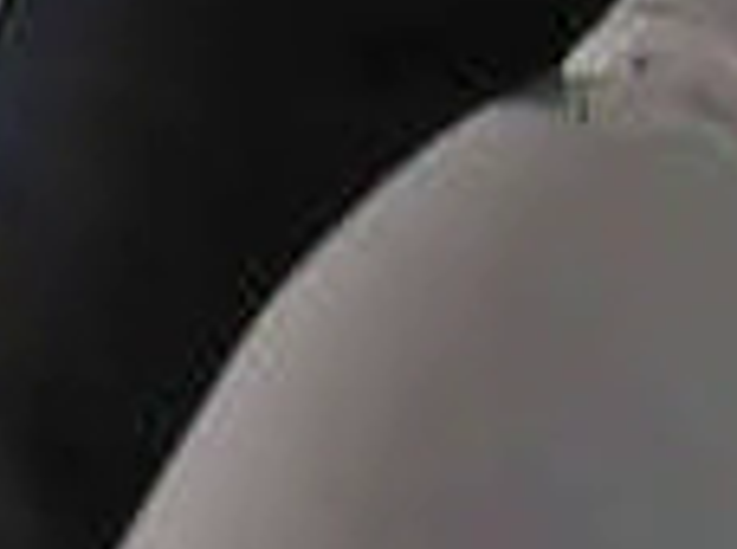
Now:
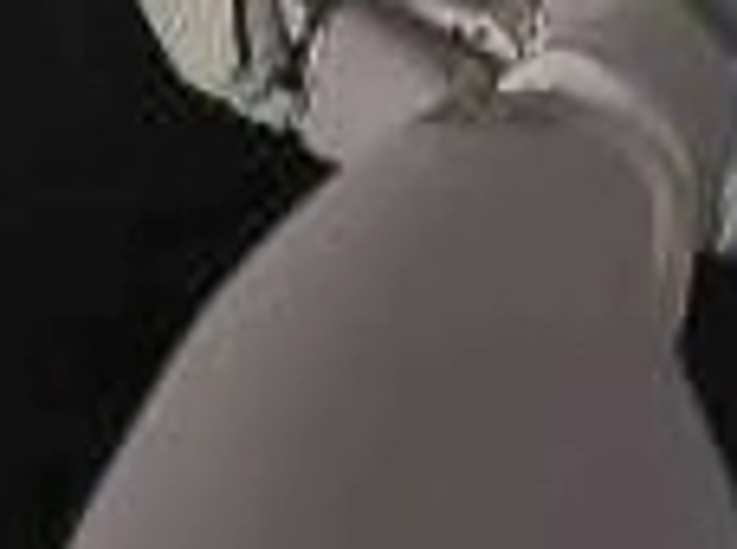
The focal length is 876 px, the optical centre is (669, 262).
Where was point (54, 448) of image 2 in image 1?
[391, 116]
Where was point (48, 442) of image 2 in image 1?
[385, 111]
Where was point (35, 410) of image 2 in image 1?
[374, 84]
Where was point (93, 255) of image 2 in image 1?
out of view
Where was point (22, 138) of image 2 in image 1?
out of view
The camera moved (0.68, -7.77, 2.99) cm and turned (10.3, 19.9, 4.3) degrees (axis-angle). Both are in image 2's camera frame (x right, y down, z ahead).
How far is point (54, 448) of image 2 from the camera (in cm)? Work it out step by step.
Same point in image 1: (391, 116)
Lens distortion: too large to triangulate
Depth by eye: about 65.2 cm
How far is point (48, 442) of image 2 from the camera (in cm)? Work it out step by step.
Same point in image 1: (385, 111)
Lens distortion: too large to triangulate
Depth by eye: about 65.5 cm
